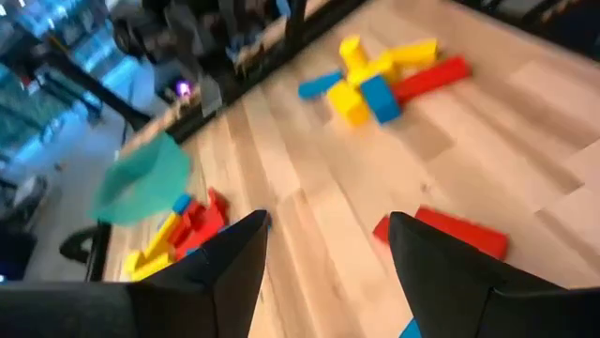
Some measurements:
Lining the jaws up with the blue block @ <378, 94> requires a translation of 8 cm to the right and 2 cm up.
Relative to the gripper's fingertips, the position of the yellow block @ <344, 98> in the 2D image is higher.
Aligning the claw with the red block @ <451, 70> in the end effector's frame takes 17 cm to the right and 5 cm up.
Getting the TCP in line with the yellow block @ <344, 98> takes 4 cm to the right and 1 cm up.
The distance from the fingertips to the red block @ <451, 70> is 33 cm.
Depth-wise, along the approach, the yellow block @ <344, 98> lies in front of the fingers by 32 cm.
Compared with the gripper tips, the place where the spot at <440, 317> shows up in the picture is lower.
